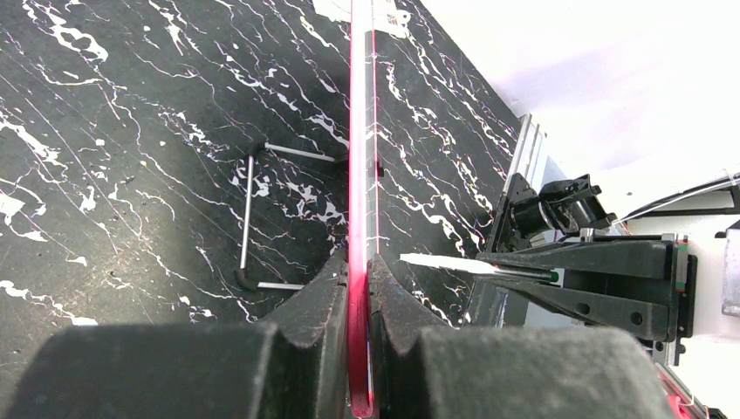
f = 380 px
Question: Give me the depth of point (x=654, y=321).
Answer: 0.220 metres or so.

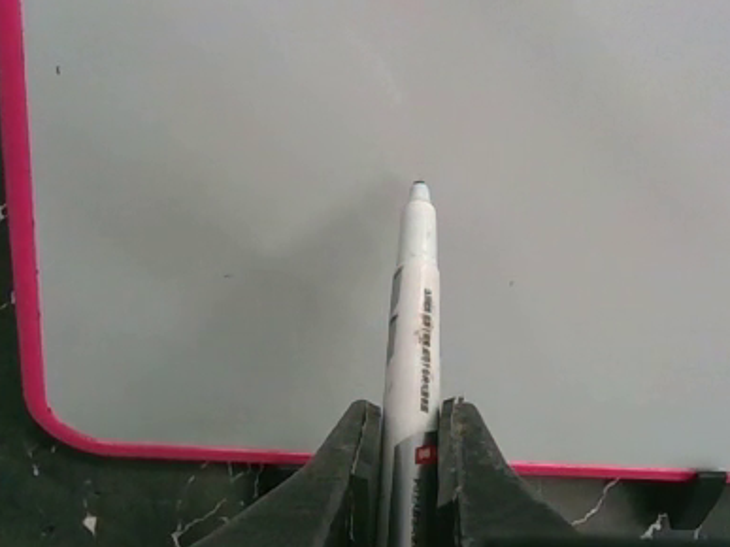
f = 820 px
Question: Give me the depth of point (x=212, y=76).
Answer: 0.195 metres or so.

